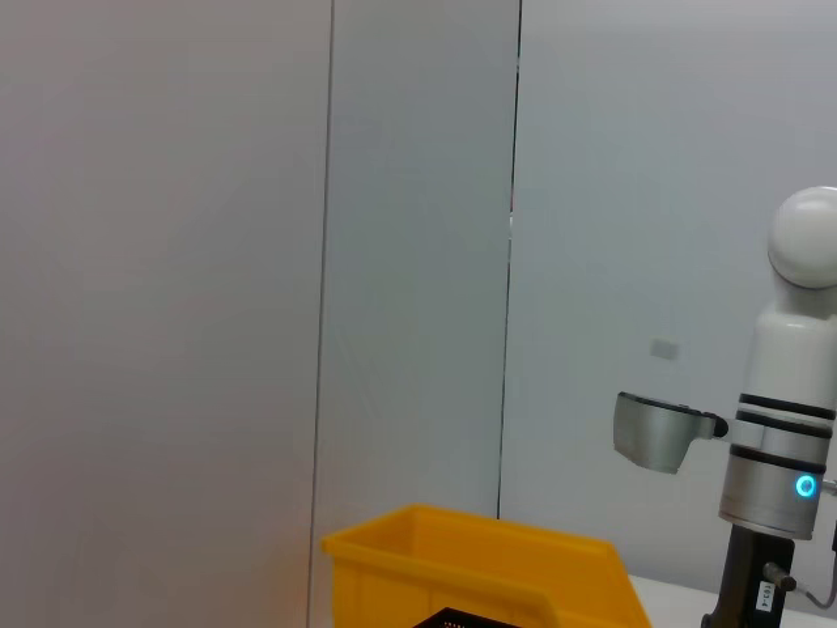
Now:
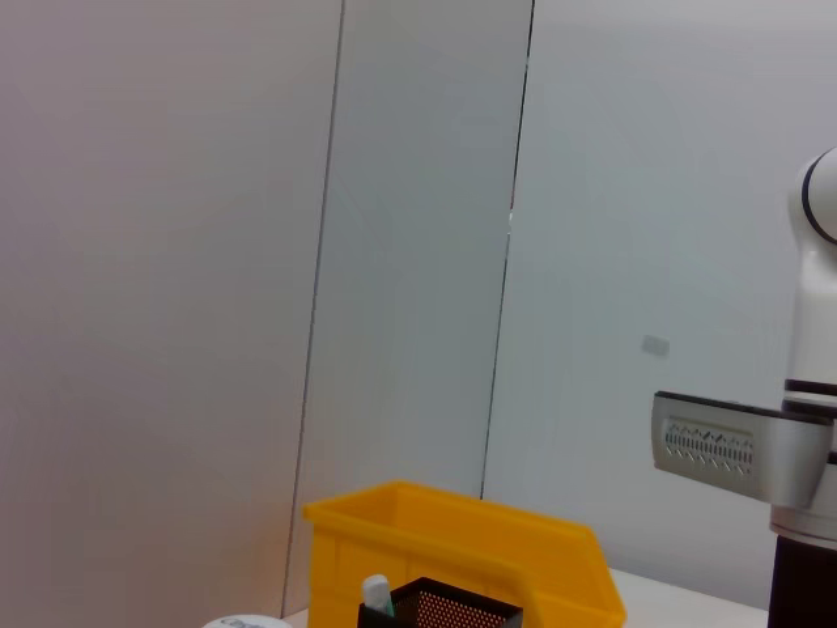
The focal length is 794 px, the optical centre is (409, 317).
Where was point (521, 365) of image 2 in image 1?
[530, 375]
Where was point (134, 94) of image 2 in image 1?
[129, 143]
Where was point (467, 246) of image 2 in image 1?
[469, 261]
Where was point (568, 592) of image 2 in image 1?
[592, 609]
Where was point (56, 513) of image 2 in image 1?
[76, 566]
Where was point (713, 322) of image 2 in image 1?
[720, 322]
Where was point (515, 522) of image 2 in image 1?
[535, 541]
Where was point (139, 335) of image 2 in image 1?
[148, 381]
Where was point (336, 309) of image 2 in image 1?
[343, 336]
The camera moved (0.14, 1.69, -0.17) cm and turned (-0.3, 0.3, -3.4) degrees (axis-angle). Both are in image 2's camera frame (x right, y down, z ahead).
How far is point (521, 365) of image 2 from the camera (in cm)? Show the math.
Same point in image 1: (530, 375)
Lens distortion: small
Without the rotation = (530, 375) rotated by (0.3, -0.3, 3.4) degrees = (522, 378)
Disparity in y = 378 - 365 = 13 px
Pixels from centre = 378 - 317 = 61 px
Depth = (focal length · move down - pixels from centre · move ahead) / disparity = (794 · 1.69 - 61 · (-0.17)) / 13 = (1341.86 - (-10.37)) / 13 = 1352.23 / 13 = 104.0 cm
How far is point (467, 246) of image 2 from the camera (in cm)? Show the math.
Same point in image 1: (469, 261)
Lens distortion: small
Without the rotation = (469, 261) rotated by (0.3, -0.3, 3.4) degrees = (468, 260)
Disparity in y = 260 - 246 = 14 px
Pixels from centre = 260 - 317 = -57 px
Depth = (focal length · move down - pixels from centre · move ahead) / disparity = (794 · 1.69 - (-57) · (-0.17)) / 14 = (1341.86 - 9.69) / 14 = 1332.17 / 14 = 95.2 cm
